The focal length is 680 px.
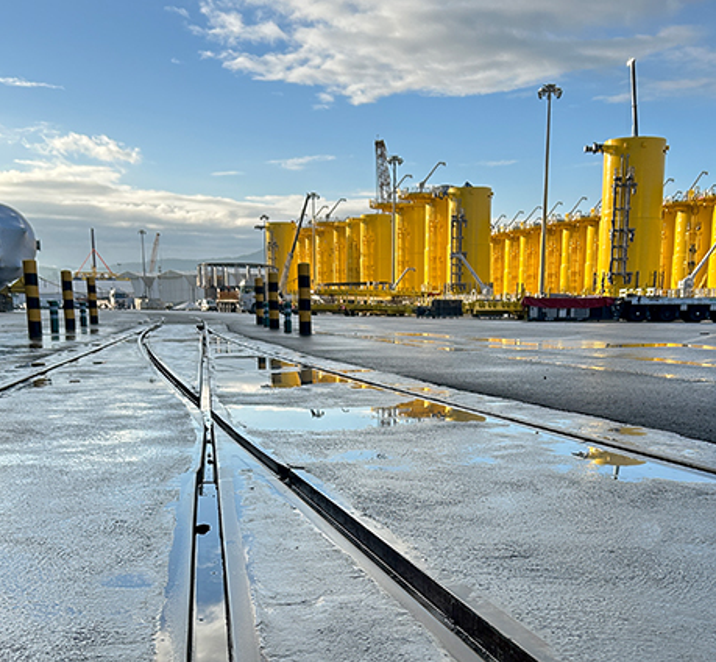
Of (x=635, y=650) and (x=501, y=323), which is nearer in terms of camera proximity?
(x=635, y=650)

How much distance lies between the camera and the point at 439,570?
1928 mm

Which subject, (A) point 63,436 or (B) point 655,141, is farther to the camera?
(B) point 655,141

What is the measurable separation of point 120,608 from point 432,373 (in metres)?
6.25

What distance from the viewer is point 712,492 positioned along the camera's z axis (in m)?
2.79

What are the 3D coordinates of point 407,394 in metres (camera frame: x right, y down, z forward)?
(0.45, 0.57, 6.04)

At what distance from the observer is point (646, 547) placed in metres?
2.16

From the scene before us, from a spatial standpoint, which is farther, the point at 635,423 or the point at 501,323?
the point at 501,323

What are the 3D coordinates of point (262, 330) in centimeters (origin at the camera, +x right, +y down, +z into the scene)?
(-275, -1, 1961)

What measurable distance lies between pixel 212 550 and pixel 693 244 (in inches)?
2205

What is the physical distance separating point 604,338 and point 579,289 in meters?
50.9

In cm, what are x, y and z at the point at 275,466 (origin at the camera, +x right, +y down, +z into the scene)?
(-40, 65, 325)

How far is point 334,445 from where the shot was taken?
3.79 meters

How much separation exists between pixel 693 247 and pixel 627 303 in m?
25.3

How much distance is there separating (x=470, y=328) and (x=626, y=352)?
10262 millimetres

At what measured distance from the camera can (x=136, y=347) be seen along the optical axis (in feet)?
40.8

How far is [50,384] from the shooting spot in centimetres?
678

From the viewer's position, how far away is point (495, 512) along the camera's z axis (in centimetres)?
253

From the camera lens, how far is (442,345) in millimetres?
12834

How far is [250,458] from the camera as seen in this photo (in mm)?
3530

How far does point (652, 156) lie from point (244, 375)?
37243 mm

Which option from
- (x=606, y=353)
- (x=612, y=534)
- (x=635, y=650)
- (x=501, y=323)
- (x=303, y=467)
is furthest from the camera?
(x=501, y=323)

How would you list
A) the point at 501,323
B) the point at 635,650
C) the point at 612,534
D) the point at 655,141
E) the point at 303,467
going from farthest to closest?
the point at 655,141 → the point at 501,323 → the point at 303,467 → the point at 612,534 → the point at 635,650
